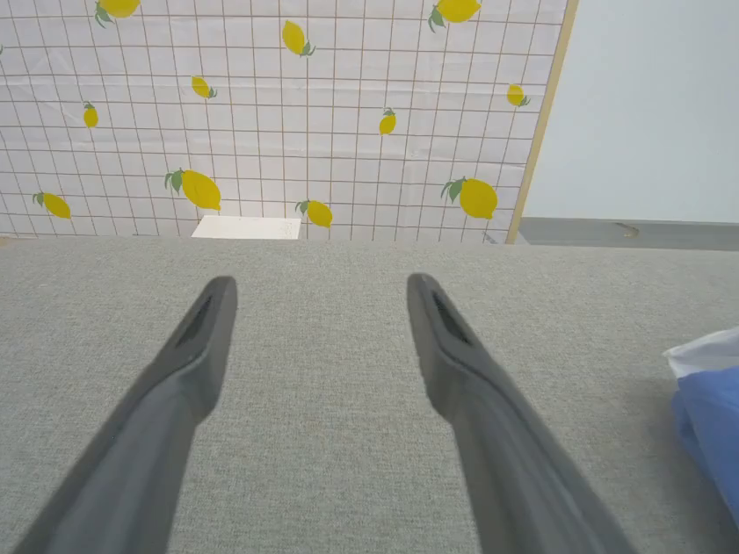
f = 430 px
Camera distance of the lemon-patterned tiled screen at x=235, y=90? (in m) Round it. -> 0.80 m
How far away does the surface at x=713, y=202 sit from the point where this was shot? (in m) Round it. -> 1.24 m
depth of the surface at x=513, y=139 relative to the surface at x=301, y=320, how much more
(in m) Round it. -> 0.57 m
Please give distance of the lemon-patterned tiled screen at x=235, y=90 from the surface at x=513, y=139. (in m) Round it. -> 0.56 m
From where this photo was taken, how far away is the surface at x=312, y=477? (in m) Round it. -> 0.22 m
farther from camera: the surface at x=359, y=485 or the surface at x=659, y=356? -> the surface at x=659, y=356
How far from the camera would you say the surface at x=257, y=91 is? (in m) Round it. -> 0.80 m
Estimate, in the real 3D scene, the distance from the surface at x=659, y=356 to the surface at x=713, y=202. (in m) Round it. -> 1.19 m
